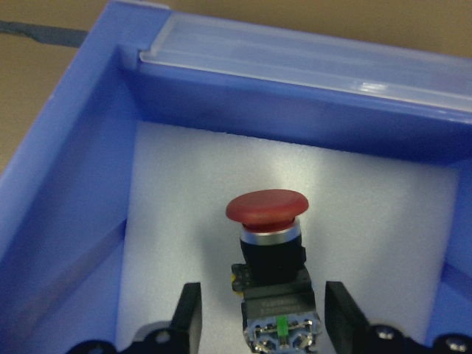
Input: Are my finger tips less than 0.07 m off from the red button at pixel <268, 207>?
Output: Yep
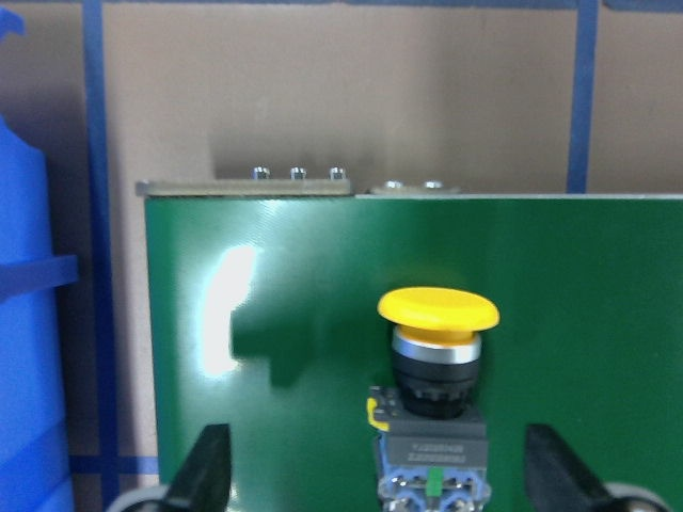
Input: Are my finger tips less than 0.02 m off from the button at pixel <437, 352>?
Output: Nope
